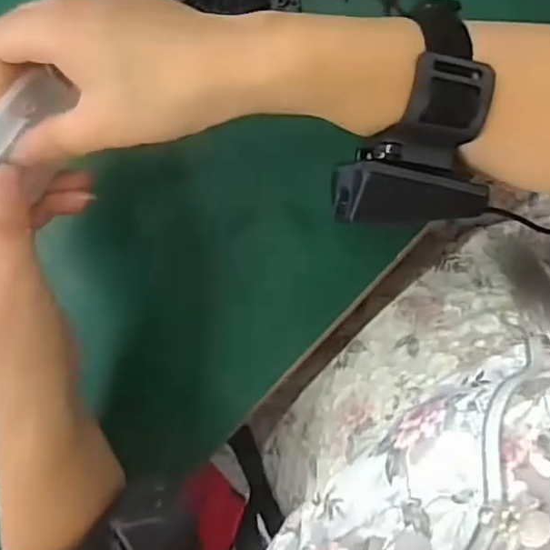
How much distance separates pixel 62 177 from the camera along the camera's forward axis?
31.6cm

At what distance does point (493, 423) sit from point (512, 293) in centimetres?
16.9

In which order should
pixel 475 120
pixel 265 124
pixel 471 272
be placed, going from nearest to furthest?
pixel 475 120, pixel 265 124, pixel 471 272

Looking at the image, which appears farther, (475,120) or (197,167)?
(197,167)

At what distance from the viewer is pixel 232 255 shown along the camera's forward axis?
369mm

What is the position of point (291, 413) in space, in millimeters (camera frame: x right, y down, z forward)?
(11, 88, 436)

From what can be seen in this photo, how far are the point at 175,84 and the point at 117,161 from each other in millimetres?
123

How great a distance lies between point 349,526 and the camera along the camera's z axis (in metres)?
0.288

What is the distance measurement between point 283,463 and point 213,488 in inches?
6.03

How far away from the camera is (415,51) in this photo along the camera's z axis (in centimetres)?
25.5

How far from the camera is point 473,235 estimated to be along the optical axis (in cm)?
43.7

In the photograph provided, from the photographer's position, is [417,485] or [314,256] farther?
[314,256]

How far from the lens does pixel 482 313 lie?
0.387m

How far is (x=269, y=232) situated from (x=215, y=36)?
0.449ft

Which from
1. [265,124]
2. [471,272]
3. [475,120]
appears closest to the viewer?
[475,120]

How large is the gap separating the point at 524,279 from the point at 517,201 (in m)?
0.090

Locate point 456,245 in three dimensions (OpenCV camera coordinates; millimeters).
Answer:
(122, -20, 434)

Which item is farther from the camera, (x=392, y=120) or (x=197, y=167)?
(x=197, y=167)

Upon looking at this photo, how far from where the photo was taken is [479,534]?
242 mm

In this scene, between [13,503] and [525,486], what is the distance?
0.233 meters

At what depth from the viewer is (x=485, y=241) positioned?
43.3 cm

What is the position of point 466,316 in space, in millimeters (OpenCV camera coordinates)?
(115, 24, 389)

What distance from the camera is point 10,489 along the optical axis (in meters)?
0.327
